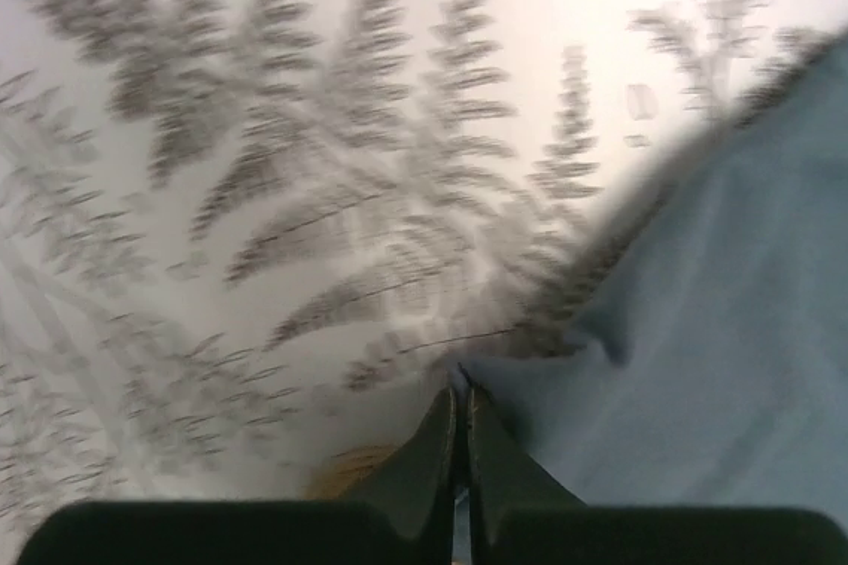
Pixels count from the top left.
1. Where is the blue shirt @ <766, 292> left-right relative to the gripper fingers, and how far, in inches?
Just about 3.4in to the right.
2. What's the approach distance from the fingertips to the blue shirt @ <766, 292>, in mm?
Looks like 33mm.
